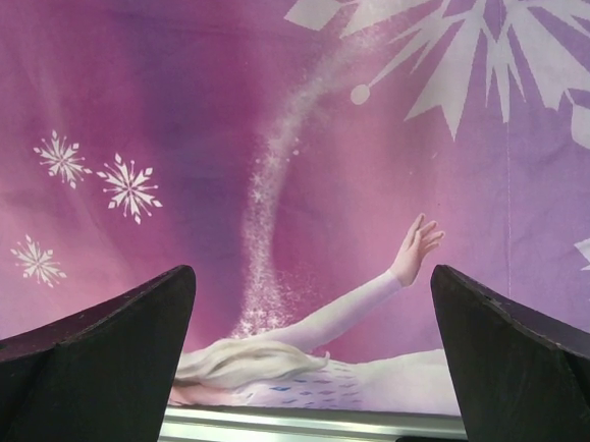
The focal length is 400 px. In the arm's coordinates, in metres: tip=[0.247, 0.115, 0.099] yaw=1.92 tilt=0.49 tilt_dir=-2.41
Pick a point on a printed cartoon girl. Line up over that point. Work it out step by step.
Printed cartoon girl: pixel (268, 369)
Spot straight below the gripper: (343, 192)
Gap right in the picture: about -0.053 m
Gap up in the picture: about -0.150 m
Picture right, in the arm's axes = (cos(yaw), sin(yaw)) = (cos(1.92), sin(1.92)) = (-0.342, 0.940)
Picture up, in the arm's axes = (-sin(yaw), cos(yaw)) = (-0.940, -0.342)
Move = gap right * picture right + gap up * picture up = -0.053 * (-0.342, 0.940) + (-0.150) * (-0.940, -0.342) = (0.159, 0.001) m
Target = tip + move = (0.247, 0.115) + (0.159, 0.001) = (0.406, 0.116) m
Length of the move = sqrt(0.159^2 + 0.001^2) = 0.159 m
Lined up before moving (within 0.02 m)? 0.159 >= 0.02, so no
